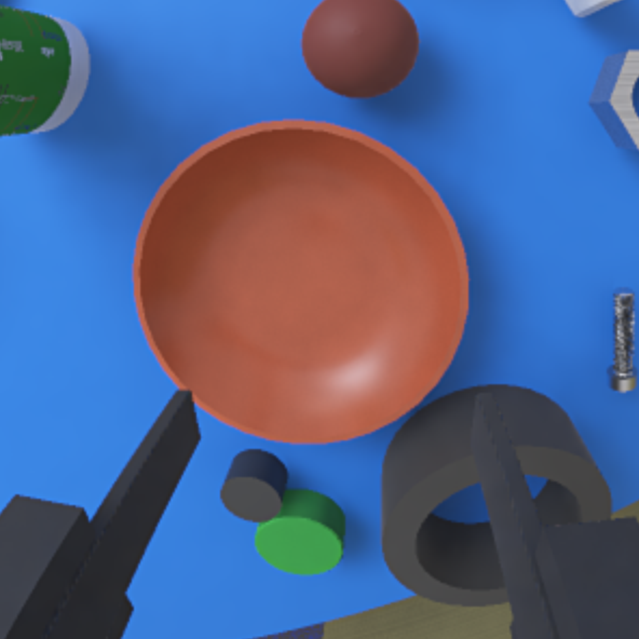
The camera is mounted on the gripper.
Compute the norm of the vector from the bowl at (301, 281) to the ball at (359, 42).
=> 9.8 cm
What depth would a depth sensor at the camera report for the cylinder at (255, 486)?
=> 22.1 cm
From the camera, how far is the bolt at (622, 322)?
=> 18.0 cm
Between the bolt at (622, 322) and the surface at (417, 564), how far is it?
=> 14.1 cm
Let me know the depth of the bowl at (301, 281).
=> 19.9 cm
